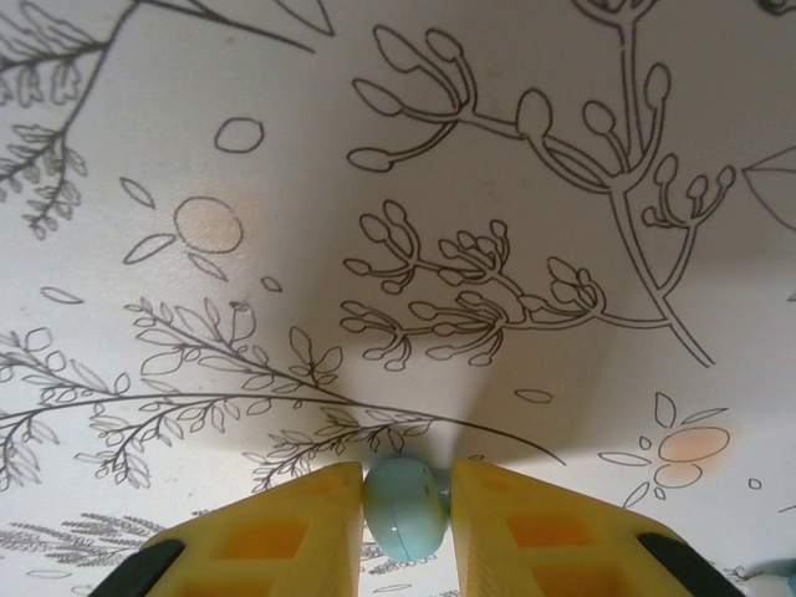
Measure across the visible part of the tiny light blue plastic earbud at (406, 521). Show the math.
Actual span ≈ 2.1 cm
Edges: (406, 455), (406, 561)
Apparent span = 561 - 455 = 106 px
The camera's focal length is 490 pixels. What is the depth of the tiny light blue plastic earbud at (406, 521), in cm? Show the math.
Depth = focal length · actual span / apparent span = 490 · 2.1 / 106 = 9.7 cm
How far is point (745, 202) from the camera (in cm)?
6.2
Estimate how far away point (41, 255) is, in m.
0.068
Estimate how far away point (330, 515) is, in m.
0.070
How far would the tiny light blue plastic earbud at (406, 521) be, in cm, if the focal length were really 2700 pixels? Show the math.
Depth = focal length · actual span / apparent span = 2700 · 2.1 / 106 = 53.5 cm
